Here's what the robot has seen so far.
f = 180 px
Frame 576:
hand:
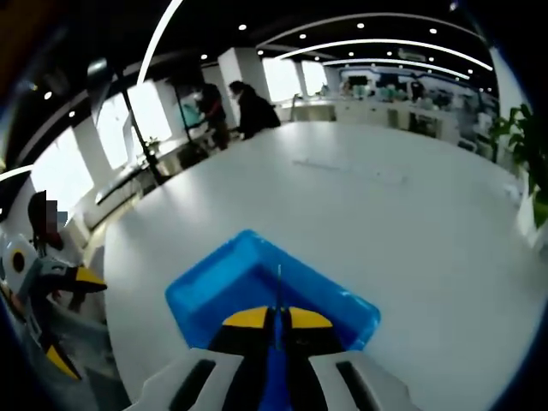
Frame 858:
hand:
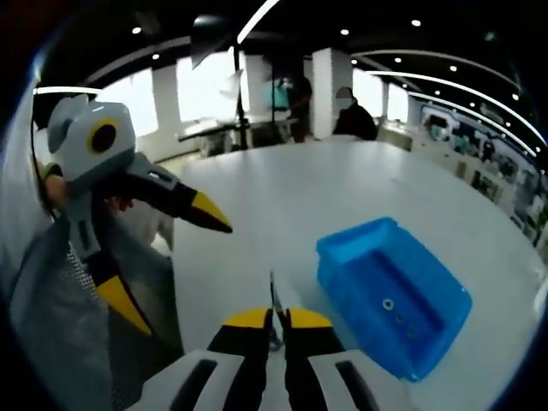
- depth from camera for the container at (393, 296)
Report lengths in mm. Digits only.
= 169
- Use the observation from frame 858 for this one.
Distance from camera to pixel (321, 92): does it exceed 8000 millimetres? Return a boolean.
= false
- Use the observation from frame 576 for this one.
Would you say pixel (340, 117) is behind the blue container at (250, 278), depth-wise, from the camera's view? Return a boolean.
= true
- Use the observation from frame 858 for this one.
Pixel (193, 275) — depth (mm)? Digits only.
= 211
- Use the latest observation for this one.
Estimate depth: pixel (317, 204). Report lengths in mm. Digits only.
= 343
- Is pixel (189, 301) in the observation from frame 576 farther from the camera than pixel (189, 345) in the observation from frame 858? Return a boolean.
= true
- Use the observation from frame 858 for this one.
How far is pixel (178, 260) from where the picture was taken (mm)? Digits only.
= 230
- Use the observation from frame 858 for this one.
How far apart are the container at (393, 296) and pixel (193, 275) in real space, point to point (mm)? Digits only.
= 253
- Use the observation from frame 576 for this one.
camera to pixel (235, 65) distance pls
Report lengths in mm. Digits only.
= 2665
